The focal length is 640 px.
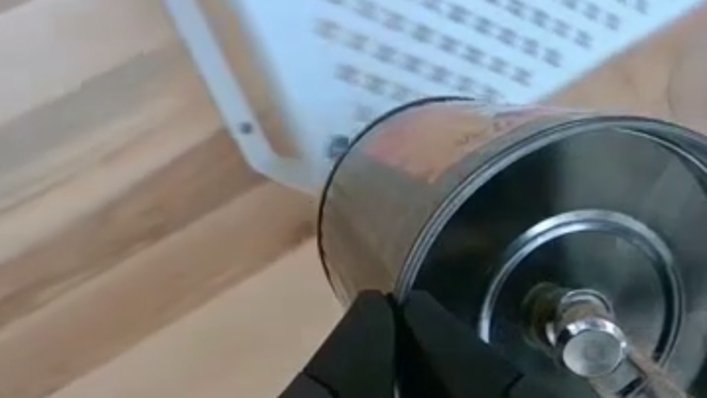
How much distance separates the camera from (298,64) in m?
0.216

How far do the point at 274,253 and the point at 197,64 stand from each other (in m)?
0.112

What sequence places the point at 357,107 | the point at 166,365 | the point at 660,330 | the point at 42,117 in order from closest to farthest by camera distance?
the point at 660,330
the point at 357,107
the point at 42,117
the point at 166,365

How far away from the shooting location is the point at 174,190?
0.336m

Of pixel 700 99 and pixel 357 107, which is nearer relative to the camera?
pixel 357 107

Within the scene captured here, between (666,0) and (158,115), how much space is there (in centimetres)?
24.3

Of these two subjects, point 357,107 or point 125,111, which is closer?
point 357,107

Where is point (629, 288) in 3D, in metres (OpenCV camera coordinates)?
(0.056, 0.018, 0.130)

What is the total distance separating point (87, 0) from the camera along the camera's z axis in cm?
30.7

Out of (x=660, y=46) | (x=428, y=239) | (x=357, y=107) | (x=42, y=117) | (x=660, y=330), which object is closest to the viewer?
(x=428, y=239)

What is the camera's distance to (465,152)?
0.400ft

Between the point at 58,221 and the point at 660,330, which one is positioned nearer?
the point at 660,330

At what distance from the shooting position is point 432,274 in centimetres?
11.8

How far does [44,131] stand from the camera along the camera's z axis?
30.4cm

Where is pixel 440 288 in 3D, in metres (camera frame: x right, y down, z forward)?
(0.016, 0.017, 0.119)

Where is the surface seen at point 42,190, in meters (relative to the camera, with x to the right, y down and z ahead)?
(-0.152, -0.004, 0.307)

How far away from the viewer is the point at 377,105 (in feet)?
0.755

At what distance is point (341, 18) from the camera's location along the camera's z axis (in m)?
0.221

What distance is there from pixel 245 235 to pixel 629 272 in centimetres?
25.5

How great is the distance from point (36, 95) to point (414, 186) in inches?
9.65

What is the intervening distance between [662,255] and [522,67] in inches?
5.45

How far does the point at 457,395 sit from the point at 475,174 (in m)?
0.050

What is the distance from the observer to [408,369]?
0.087 m
